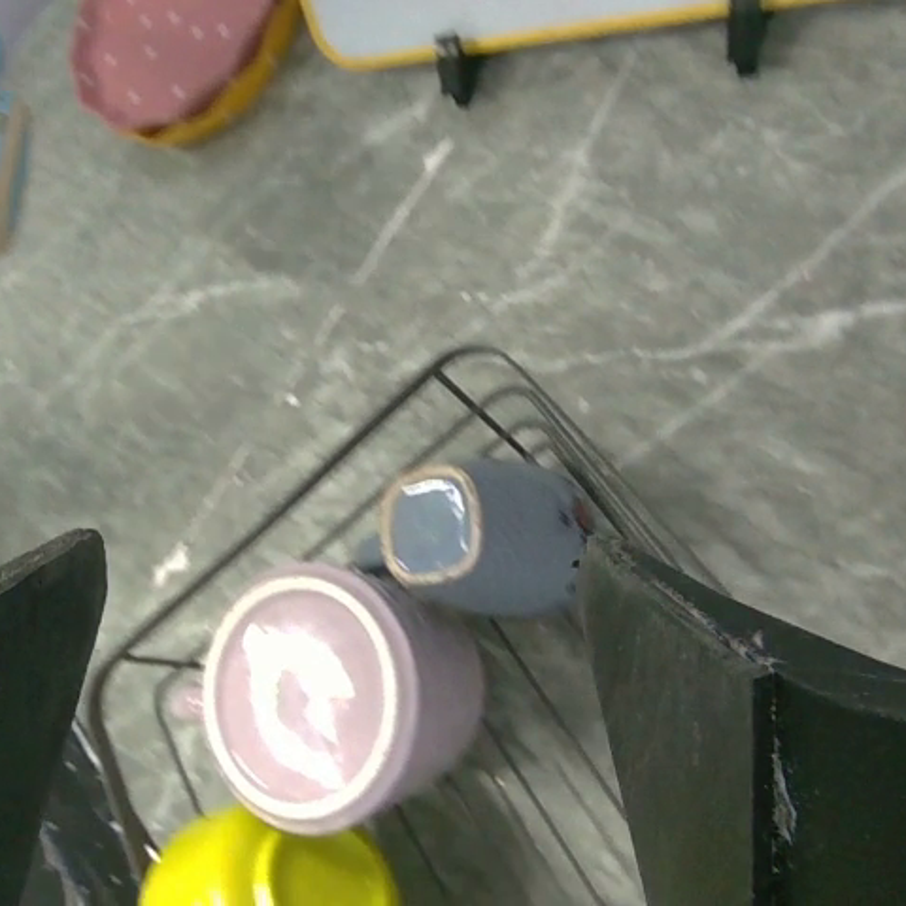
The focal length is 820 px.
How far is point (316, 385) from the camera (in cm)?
48.6
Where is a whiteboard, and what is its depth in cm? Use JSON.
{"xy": [393, 42], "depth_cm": 47.0}
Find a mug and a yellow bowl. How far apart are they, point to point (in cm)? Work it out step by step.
Mug: pixel (342, 678), depth ≈ 30.9 cm
Yellow bowl: pixel (236, 863), depth ≈ 31.3 cm
Gap across the image ≈ 8.3 cm
Depth gap = 31.3 - 30.9 = 0.4 cm
Distance = √(gap across the image² + depth gap²) = √(8.3² + 0.4²) = 8.3 cm
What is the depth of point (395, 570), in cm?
30.3
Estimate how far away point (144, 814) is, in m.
0.49
